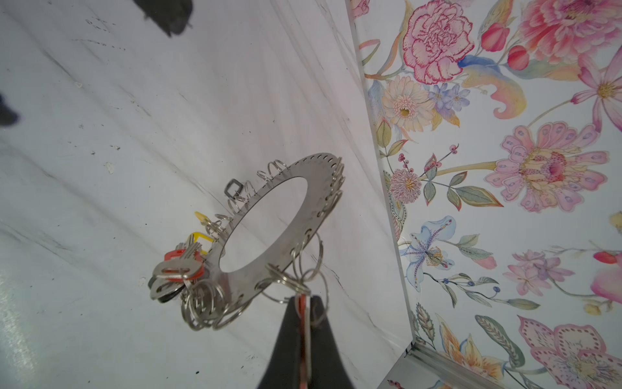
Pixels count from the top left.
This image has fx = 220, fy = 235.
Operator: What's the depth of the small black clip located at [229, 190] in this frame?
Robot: 34.8 centimetres.
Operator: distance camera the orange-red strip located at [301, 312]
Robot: 8.3 centimetres.
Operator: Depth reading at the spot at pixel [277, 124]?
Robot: 40.6 centimetres.
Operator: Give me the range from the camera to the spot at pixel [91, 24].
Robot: 26.4 centimetres.
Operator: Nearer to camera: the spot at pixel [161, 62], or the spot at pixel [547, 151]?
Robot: The spot at pixel [161, 62].
